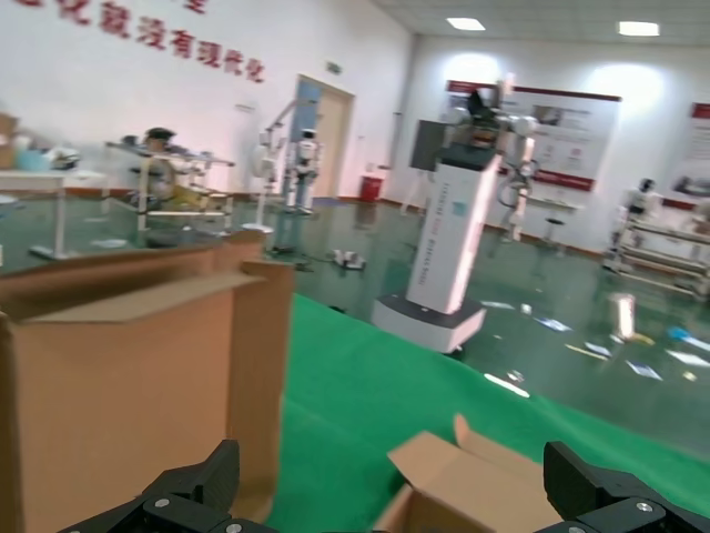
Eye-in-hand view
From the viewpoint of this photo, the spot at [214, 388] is 35.4 centimetres away.
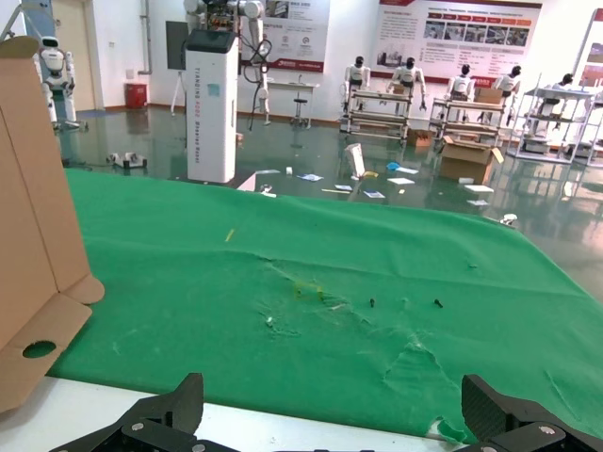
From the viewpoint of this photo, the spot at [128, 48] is 669.3 centimetres away.
